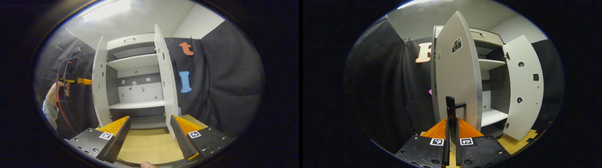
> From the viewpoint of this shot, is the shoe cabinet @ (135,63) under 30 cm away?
No.
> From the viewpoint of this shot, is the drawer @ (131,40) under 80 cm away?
Yes.
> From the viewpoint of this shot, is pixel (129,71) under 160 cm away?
Yes.
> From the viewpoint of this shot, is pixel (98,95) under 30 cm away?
No.
